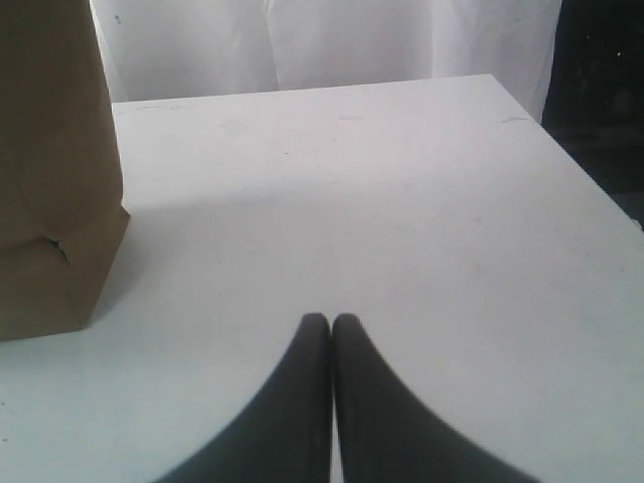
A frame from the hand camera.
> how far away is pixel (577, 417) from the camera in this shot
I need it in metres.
About 0.273 m from the camera.
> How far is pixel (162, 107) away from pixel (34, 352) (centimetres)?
Around 42.4 cm, point to point.
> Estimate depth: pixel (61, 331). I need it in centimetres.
Close to 34.1 cm.
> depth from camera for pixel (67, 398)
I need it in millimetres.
The camera is 296 mm from pixel (67, 398).
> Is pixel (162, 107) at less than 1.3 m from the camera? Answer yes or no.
Yes.
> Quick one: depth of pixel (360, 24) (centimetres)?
The depth is 74.6 cm.
